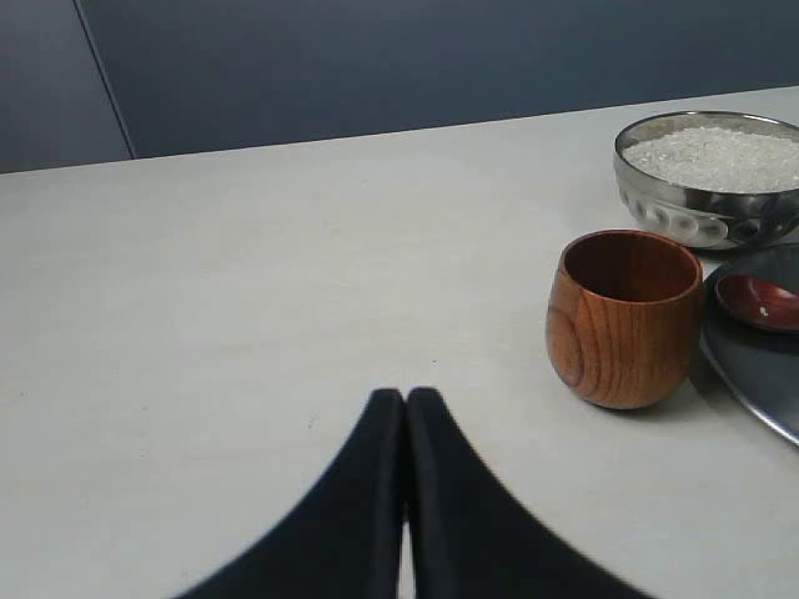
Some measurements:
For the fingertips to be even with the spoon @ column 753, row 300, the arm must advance 0.25 meters.
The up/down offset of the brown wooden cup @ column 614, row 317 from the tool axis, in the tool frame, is 0.05 meters down.
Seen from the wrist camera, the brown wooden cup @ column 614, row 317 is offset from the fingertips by 0.10 meters to the right.
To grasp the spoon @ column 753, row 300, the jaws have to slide right.
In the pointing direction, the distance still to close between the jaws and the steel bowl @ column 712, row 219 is 0.28 meters.
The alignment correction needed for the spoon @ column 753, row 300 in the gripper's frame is 0.22 meters to the right and 0.08 meters down.
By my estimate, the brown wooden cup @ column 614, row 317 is 0.29 meters from the camera.
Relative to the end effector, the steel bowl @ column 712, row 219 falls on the right.
